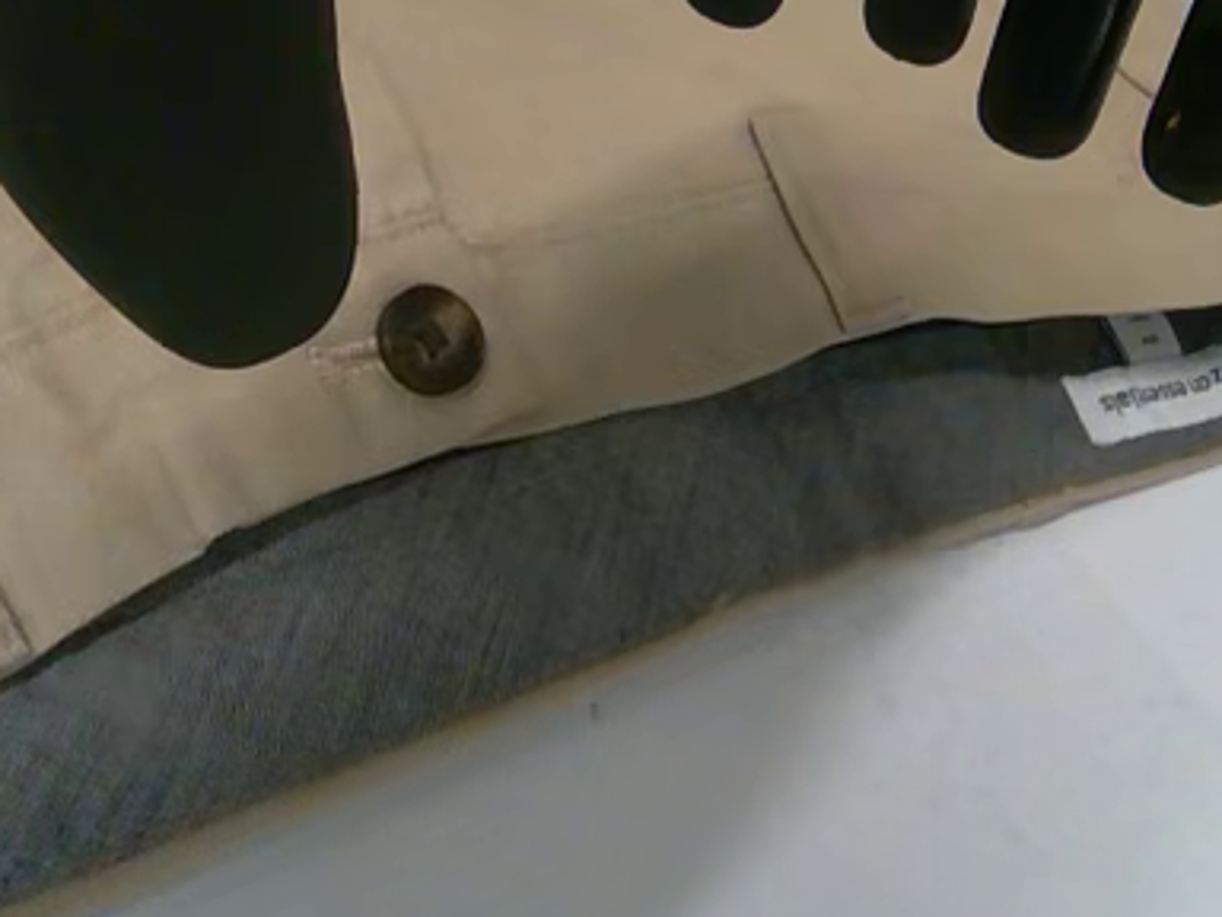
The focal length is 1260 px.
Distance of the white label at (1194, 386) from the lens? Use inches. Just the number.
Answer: 11.1
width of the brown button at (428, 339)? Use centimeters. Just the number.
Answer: 1.8
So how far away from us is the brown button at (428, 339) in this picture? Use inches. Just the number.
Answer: 7.6
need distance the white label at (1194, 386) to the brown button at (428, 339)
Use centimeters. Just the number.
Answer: 17.3
